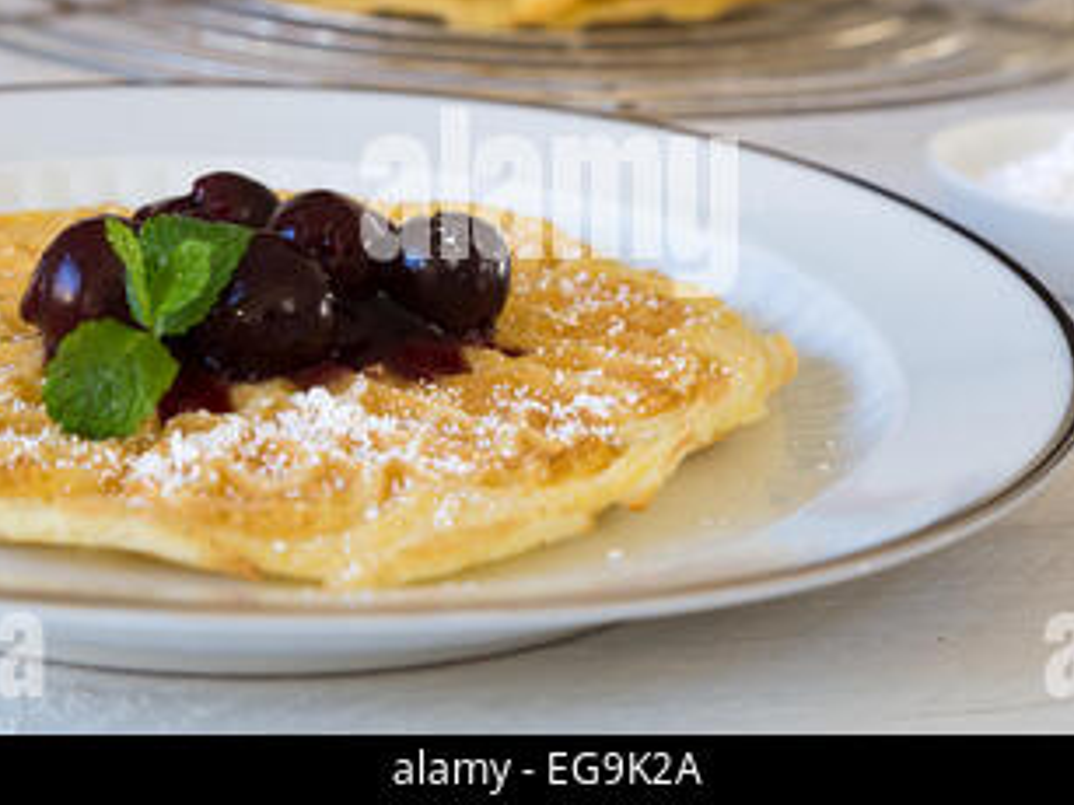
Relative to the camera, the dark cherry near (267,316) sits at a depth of 51.1 centimeters.
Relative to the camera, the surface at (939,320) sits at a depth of 56.4 centimeters.
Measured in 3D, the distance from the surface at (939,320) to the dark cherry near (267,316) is 12.4 centimeters.
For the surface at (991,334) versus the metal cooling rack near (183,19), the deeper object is the metal cooling rack near (183,19).
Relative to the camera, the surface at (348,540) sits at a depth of 47.6 centimeters.
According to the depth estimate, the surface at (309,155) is 65.0 centimeters from the camera.
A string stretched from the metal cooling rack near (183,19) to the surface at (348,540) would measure 38.2 centimeters.
